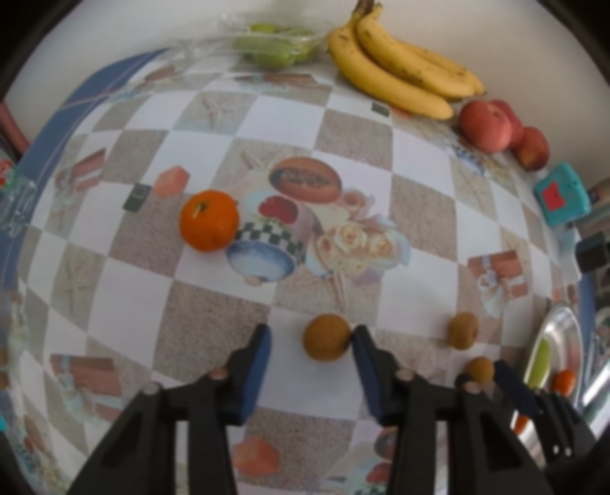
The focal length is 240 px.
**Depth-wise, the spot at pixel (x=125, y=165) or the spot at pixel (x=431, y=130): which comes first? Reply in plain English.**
Looks like the spot at pixel (x=125, y=165).

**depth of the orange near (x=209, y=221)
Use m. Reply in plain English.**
Around 0.118 m.

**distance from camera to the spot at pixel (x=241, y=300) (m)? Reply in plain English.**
Depth: 0.136 m.

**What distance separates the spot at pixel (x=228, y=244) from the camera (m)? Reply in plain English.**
Looks like 0.144 m.

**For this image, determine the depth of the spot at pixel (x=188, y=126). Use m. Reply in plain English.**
It's roughly 0.163 m from the lens.

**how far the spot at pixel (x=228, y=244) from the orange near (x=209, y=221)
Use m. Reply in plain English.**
Roughly 0.029 m in a straight line.

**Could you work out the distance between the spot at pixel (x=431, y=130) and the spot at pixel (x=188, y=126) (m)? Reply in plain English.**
Just about 0.252 m.

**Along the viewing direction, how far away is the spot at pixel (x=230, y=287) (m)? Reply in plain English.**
0.138 m from the camera.

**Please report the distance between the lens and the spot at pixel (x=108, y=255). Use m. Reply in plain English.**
The camera is 0.129 m from the spot at pixel (x=108, y=255).

